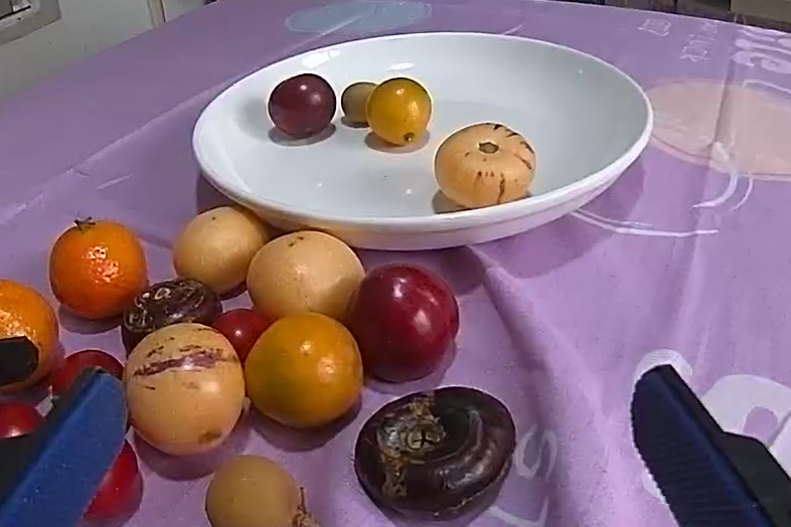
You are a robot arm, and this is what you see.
**Question:** How about the red plum, does it exceed 7 centimetres across? Reply YES or NO.
**Answer:** NO

**Question:** If I drew a straight line from the small tan fruit at pixel <252, 502> to the pale striped fruit at pixel <485, 165>, how long would it be in cm?
**Answer:** 17.4 centimetres

**Question:** the depth at the dark wrinkled fruit at pixel <435, 452> in cm?
**Answer:** 16.8 centimetres

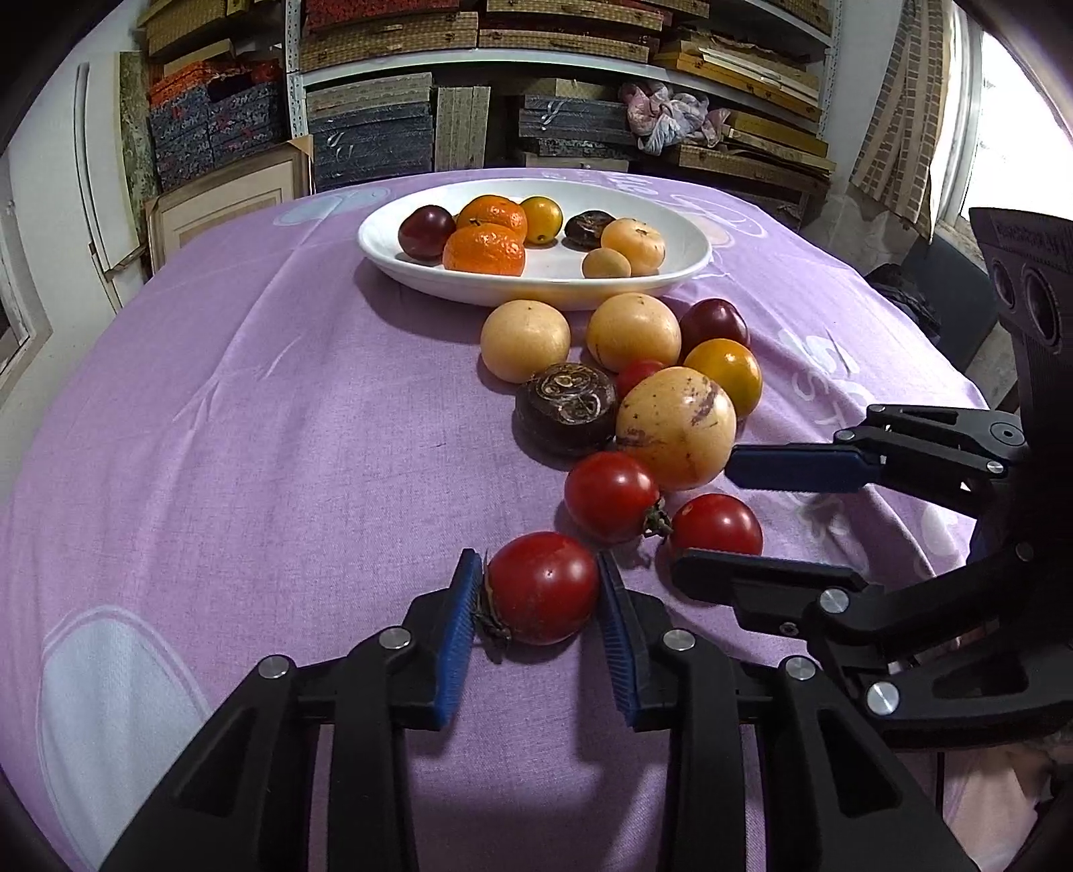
**Question:** How about the tomato, does it exceed 6.3 centimetres across? Reply YES or NO.
**Answer:** NO

**Question:** If I drew a straight line from the tomato at pixel <542, 587> to the counter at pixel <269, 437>, how long would it be in cm?
**Answer:** 14.8 centimetres

**Question:** the depth at the counter in cm?
**Answer:** 16.3 centimetres

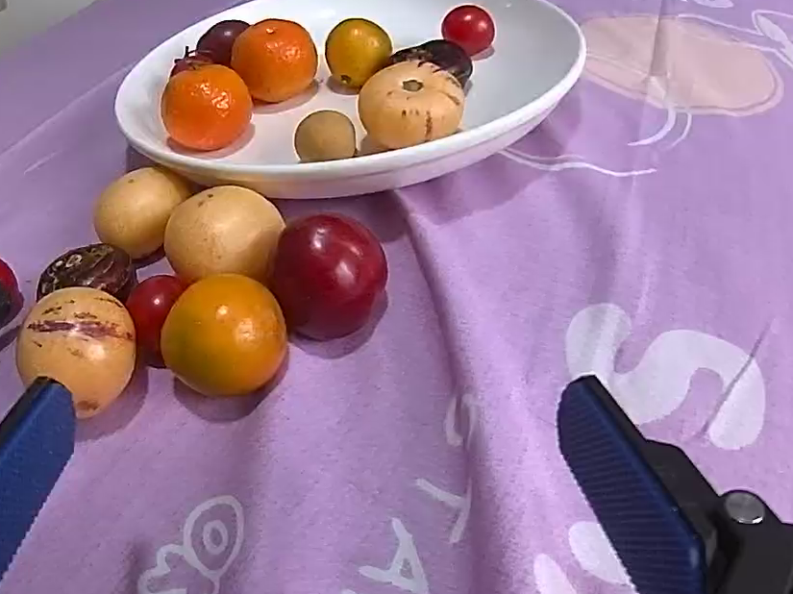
**Question:** How about the dark red plum, does it exceed 1.6 centimetres across? Reply YES or NO.
**Answer:** YES

**Question:** If I drew a straight line from the orange-yellow tomato at pixel <224, 334> to the striped yellow fruit at pixel <77, 341>, how long would it be in cm?
**Answer:** 4.6 centimetres

**Question:** the depth at the orange-yellow tomato in cm?
**Answer:** 16.9 centimetres

